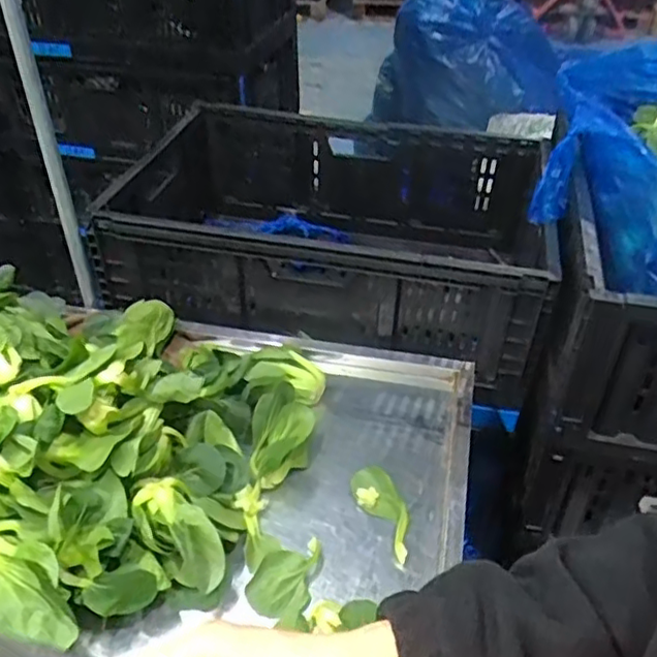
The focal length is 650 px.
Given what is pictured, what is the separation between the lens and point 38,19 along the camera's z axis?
3.857 feet

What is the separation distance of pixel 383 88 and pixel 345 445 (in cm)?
136.0

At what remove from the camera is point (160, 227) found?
0.815m

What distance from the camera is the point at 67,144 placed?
1.337 metres

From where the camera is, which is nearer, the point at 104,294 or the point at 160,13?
the point at 104,294

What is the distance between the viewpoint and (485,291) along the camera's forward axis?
79.4 centimetres

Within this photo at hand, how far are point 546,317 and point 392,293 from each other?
0.190m

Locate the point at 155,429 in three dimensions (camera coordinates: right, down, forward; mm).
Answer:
(-169, 99, 639)

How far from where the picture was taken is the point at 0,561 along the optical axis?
55.2cm

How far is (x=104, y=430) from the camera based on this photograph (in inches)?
23.99

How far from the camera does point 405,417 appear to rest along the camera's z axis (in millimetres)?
790

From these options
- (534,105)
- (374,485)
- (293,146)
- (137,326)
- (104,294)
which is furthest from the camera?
(534,105)

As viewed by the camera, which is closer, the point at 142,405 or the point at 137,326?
the point at 142,405

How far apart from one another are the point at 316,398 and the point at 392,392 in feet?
0.349

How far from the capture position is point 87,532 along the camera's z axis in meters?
0.576

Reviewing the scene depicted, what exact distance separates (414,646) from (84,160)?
1.269 meters

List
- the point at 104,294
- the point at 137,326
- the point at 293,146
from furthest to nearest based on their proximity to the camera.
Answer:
the point at 293,146, the point at 104,294, the point at 137,326

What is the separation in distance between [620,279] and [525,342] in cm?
13.7

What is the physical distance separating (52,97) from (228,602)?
107.1 centimetres

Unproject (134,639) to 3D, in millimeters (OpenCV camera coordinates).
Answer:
(-177, 285, 597)

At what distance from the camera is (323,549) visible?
656 millimetres

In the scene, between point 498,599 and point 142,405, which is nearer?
point 498,599

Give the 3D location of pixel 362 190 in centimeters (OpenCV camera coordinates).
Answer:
(5.8, -23.9, 113.3)
